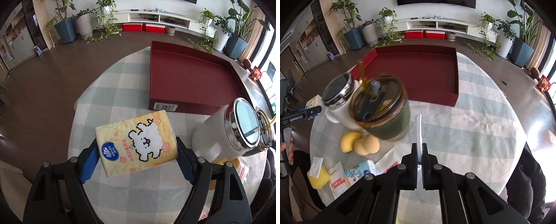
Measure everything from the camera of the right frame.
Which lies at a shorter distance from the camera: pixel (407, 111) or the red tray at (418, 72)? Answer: Pixel (407, 111)
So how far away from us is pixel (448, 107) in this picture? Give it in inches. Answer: 9.3 in
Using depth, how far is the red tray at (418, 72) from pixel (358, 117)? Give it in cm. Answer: 25.1 cm
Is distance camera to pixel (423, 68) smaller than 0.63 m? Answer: Yes
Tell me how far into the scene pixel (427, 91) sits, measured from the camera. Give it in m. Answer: 0.214 m
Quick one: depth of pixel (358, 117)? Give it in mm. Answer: 106 mm
